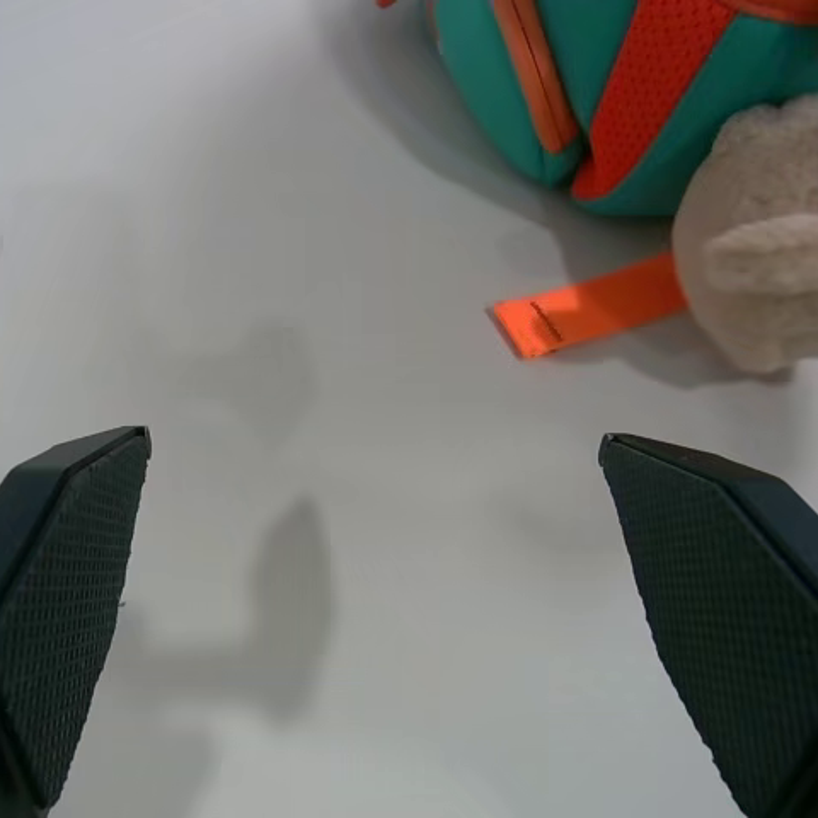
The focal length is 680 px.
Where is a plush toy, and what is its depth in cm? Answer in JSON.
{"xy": [784, 230], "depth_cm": 17.0}
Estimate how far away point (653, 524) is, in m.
0.090
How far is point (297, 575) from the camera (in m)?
0.204
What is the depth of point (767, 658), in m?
0.067
